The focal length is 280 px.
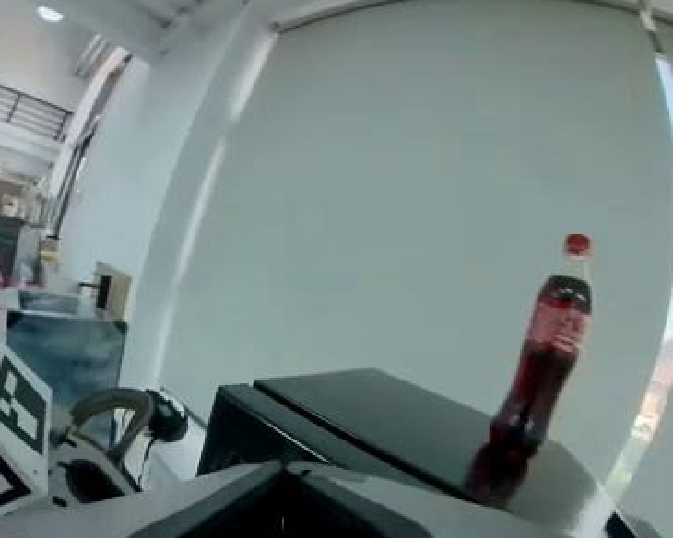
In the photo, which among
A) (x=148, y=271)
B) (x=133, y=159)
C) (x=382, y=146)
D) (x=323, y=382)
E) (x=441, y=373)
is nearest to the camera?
(x=323, y=382)

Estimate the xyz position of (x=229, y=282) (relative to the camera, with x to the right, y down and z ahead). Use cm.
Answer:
(-41.6, 4.6, 104.4)

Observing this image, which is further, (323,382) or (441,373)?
(441,373)

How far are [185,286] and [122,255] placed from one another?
0.404m

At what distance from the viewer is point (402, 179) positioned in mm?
829

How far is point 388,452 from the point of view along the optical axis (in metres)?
0.166

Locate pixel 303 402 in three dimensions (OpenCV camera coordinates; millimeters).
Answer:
(-25, 110, 213)

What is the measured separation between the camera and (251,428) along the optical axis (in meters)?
0.165

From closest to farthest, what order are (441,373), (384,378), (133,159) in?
(384,378)
(441,373)
(133,159)

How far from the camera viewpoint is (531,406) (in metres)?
0.225

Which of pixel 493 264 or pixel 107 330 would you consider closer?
pixel 493 264

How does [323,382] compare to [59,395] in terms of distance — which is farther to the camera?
[59,395]

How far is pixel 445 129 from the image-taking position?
80.7cm

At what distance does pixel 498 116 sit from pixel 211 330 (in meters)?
1.226

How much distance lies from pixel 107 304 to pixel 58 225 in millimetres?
4066

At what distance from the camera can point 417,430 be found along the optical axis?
9.10 inches

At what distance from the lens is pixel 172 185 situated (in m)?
1.085

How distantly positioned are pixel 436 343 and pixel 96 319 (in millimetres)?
1250

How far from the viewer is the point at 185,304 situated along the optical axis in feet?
3.744

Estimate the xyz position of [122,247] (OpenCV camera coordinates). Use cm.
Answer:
(-107.1, -15.3, 118.8)

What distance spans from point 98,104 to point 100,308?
5.249 meters

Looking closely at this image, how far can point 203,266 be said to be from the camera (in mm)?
1136

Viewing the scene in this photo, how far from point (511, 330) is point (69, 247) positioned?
9.696ft
